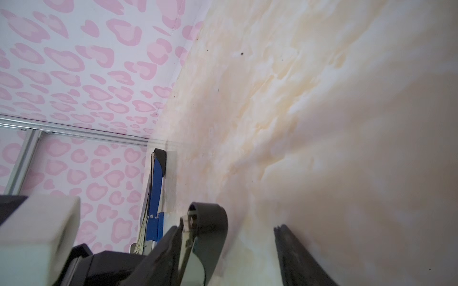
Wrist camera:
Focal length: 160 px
how far is the hand from the stapler at pixel x=210, y=222 at the finger tips
I need it in cm.
Answer:
About 2.0 cm
